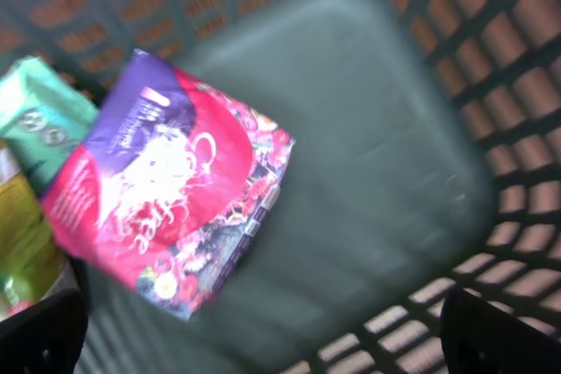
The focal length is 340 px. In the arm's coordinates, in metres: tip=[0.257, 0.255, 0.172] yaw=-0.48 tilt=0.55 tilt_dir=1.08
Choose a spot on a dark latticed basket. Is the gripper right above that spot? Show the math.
Dark latticed basket: pixel (504, 48)
Spot straight below the gripper: (254, 252)
Error right in the image ≈ 0.144 m
Error up in the image ≈ 0.124 m
Image right, in the arm's axes = (cos(yaw), sin(yaw)) = (cos(-0.48), sin(-0.48)) = (0.887, -0.462)
Image up, in the arm's axes = (-sin(yaw), cos(yaw)) = (0.462, 0.887)
Move = error right × image right + error up × image up = 0.144 × (0.887, -0.462) + 0.124 × (0.462, 0.887) = (0.185, 0.043) m
New position = tip + move = (0.257, 0.255) + (0.185, 0.043) = (0.442, 0.298) m
Length of the move = √(0.185² + 0.043²) = 0.190 m
Lined up (within 0.02 m)? 0.190 ≥ 0.02, so no
